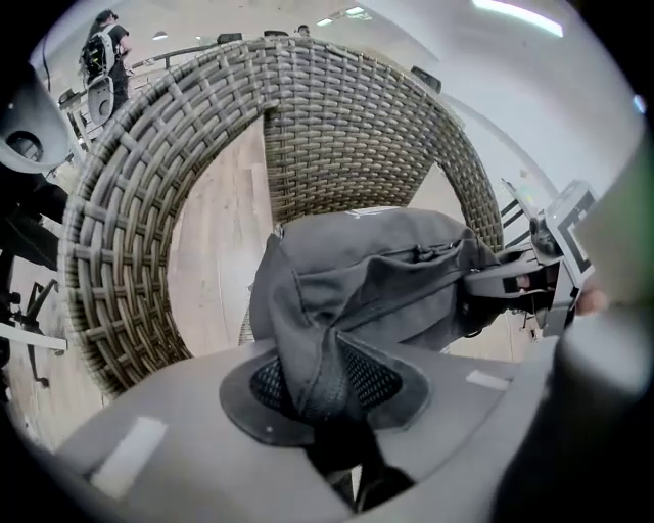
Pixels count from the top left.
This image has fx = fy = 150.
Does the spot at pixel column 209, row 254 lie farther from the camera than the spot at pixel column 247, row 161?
no

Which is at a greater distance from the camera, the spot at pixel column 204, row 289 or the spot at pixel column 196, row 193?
the spot at pixel column 196, row 193

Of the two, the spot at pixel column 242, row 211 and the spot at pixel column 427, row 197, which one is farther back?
the spot at pixel column 427, row 197

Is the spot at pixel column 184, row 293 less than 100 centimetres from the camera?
yes

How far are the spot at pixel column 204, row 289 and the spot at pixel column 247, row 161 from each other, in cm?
94.8 centimetres

